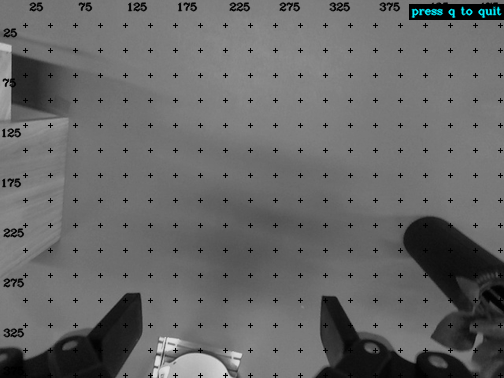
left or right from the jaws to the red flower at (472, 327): Right.
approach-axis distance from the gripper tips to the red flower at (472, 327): 0.172 m.
